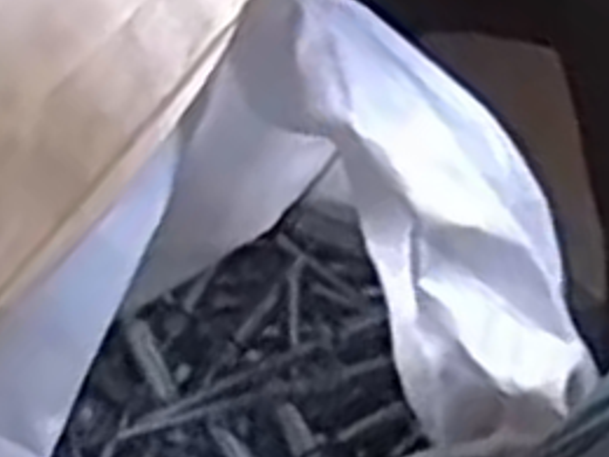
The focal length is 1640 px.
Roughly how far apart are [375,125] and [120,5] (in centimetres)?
11.8

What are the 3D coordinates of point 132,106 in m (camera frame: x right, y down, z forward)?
(-0.044, -0.031, 0.417)

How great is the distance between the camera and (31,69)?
1.325 feet

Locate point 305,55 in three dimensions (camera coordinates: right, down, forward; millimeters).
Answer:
(0, -53, 509)

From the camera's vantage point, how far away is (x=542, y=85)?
25.15 inches

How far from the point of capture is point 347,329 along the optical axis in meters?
0.64

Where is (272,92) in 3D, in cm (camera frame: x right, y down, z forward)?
(-1.0, -4.3, 52.0)

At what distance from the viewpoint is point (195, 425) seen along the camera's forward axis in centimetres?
61.7

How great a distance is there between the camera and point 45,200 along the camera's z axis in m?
0.41

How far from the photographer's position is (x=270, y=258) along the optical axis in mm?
666

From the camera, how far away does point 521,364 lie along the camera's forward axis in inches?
20.55

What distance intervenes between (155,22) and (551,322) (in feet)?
0.60

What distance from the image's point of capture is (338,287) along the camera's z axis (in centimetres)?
65.9

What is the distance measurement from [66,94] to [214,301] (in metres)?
0.27

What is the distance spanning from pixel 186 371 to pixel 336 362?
65 mm

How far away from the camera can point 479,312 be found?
1.700 ft
